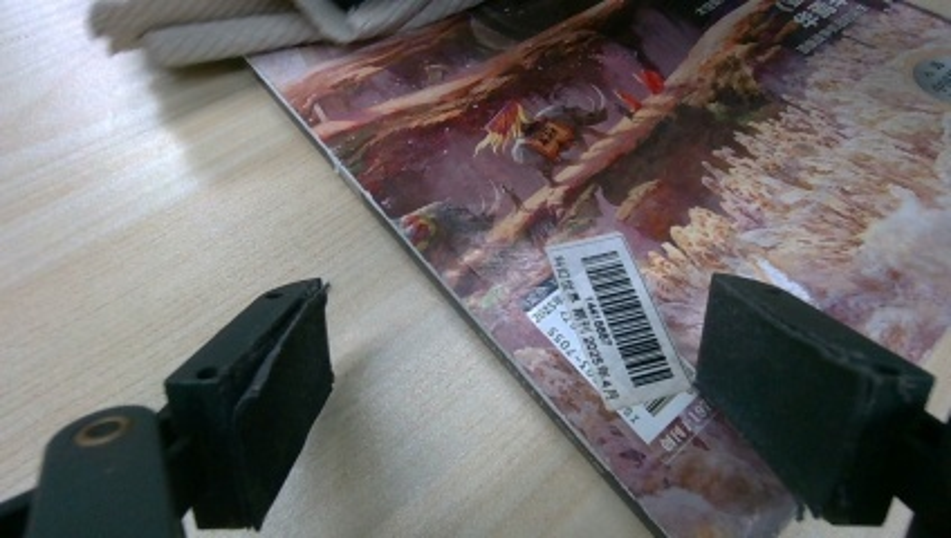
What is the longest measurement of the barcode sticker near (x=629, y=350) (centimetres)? Probably 3.9 cm.
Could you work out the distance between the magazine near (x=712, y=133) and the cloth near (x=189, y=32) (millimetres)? Somewhere around 158 mm.
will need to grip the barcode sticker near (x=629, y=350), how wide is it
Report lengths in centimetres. 1.8 cm or so.
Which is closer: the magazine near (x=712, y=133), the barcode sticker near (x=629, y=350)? The barcode sticker, it seems.
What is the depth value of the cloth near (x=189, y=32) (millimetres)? 147 mm or so.
